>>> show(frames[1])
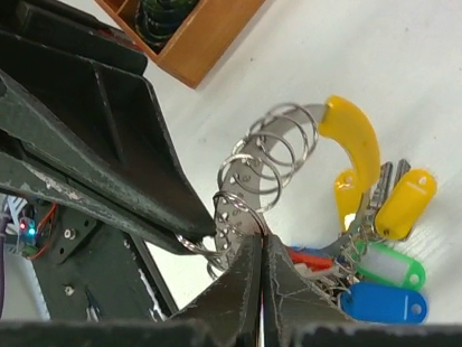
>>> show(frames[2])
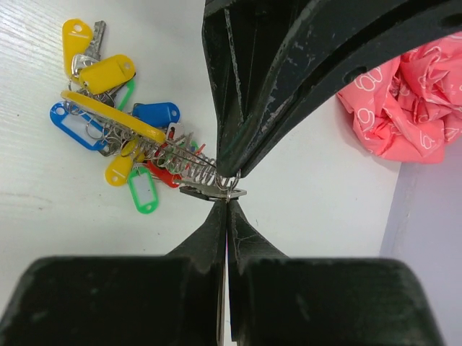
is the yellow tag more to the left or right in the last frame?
Left
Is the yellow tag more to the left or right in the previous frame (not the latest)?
Right
